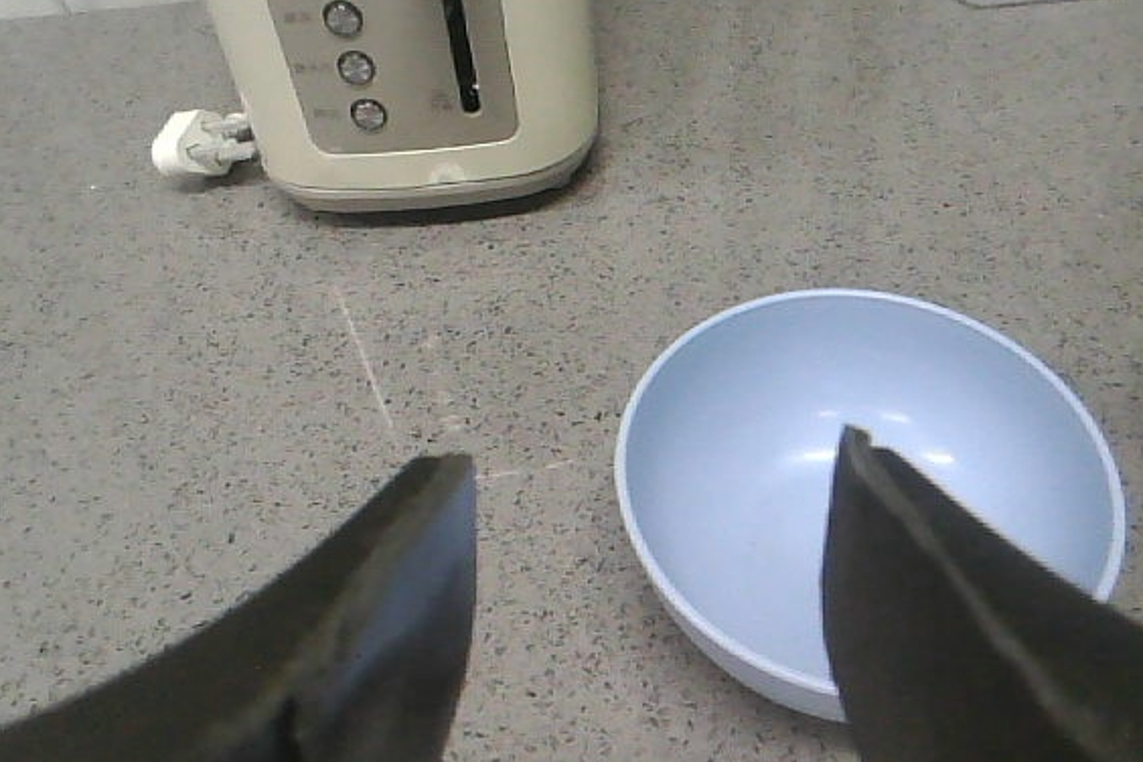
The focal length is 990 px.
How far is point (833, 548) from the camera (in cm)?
11.3
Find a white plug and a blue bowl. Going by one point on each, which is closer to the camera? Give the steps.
White plug: pixel (199, 144), depth ≈ 45.7 cm
Blue bowl: pixel (734, 418), depth ≈ 32.4 cm
Comparison: 32.4 < 45.7
Answer: blue bowl
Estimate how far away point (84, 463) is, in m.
0.35
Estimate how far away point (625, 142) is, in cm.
48.5
